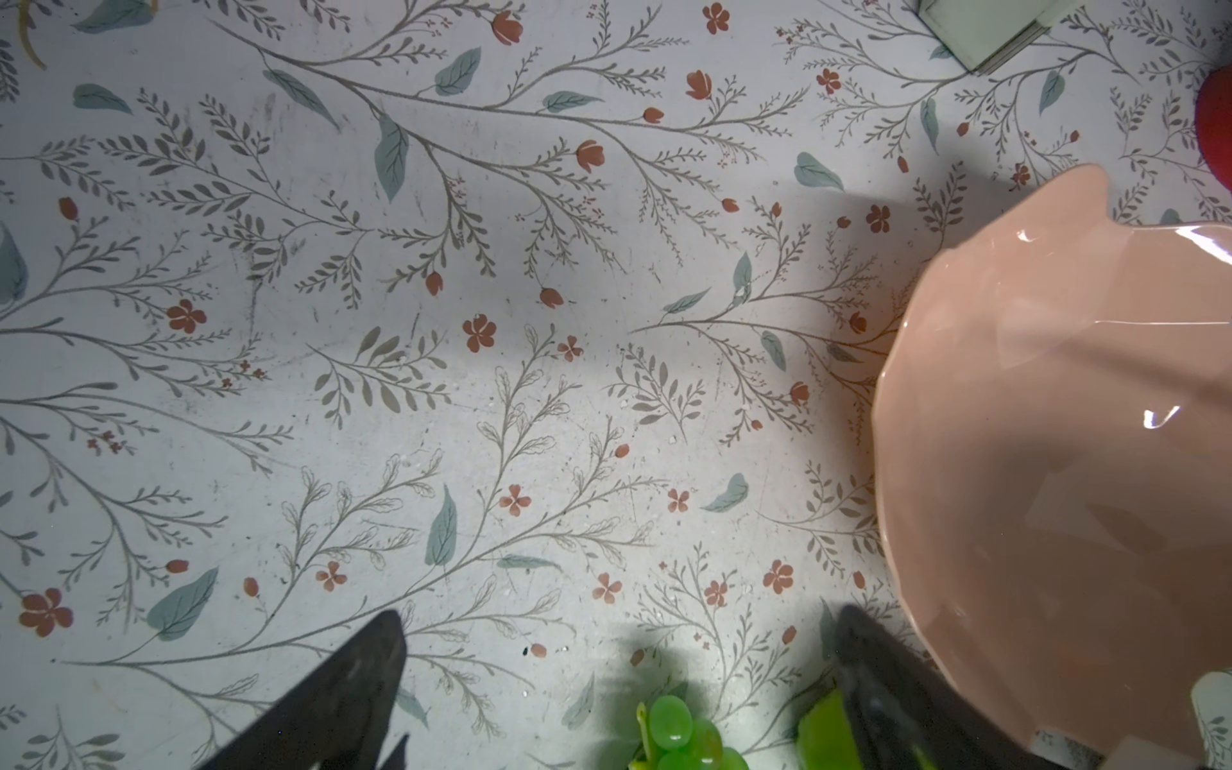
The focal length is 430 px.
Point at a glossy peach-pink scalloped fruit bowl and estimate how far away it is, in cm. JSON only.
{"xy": [1054, 405], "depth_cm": 24.7}
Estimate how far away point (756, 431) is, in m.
0.235
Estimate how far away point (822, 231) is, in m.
0.248
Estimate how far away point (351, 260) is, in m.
0.207
